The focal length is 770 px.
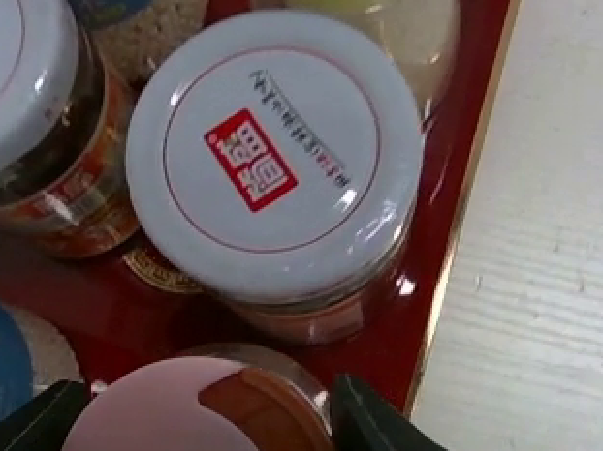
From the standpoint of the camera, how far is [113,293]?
250 mm

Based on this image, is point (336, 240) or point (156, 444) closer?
point (156, 444)

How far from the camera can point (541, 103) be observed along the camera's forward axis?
256mm

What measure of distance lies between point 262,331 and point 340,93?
9.4 cm

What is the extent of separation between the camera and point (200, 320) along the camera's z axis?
245 millimetres

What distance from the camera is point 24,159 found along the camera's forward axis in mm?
174

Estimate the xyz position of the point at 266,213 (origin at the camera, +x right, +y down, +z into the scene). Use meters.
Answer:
(-0.007, -0.002, 0.152)

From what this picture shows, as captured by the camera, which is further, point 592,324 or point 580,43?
point 580,43

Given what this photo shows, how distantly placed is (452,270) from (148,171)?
0.120 meters

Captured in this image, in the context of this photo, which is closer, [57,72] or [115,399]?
[115,399]

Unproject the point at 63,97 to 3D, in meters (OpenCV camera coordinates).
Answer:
(-0.055, -0.029, 0.174)

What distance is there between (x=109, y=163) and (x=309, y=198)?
0.254ft

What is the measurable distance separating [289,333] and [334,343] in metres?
0.031

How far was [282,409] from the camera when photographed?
116 mm

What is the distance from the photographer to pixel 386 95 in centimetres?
15.6

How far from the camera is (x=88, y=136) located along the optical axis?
19.1 centimetres

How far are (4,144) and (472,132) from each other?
0.145 meters

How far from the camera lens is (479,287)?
242 millimetres

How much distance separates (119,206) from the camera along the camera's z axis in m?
0.227

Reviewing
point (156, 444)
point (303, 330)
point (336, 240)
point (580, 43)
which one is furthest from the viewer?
point (580, 43)

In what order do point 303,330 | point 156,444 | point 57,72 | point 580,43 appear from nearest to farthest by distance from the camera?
point 156,444 → point 57,72 → point 303,330 → point 580,43

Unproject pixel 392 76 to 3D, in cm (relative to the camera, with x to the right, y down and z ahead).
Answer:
(1.8, -2.9, 15.7)

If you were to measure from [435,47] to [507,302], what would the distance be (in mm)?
80
